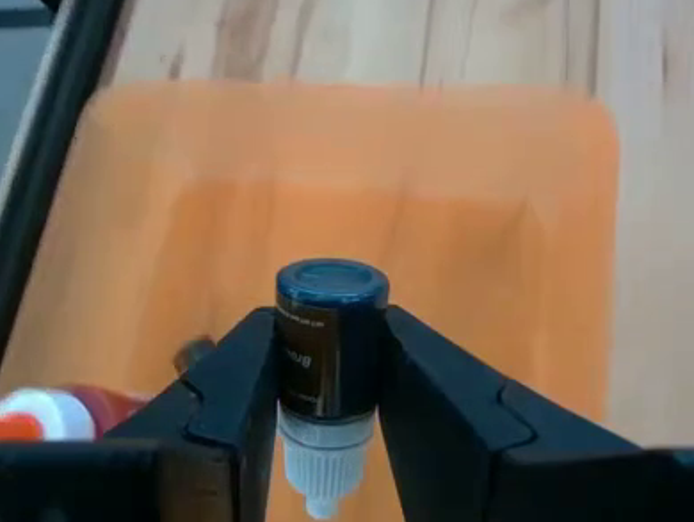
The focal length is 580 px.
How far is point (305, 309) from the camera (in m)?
0.090
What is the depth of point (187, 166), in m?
0.281
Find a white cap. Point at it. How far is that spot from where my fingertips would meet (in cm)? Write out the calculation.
Where the fingertips would meet: at (331, 336), depth ≈ 11.0 cm
White cap: at (322, 446), depth ≈ 9.6 cm
Forward = object depth - fingertip depth = 9.6 - 11.0 = -1.4 cm
Right of the fingertips ≈ -0.3 cm
Down from the fingertips ≈ 1.6 cm
Straight-line distance = √(forward² + right² + down²) = √((-1.4)² + (-0.3)² + 1.6²) = 2.1 cm
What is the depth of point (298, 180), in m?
0.263
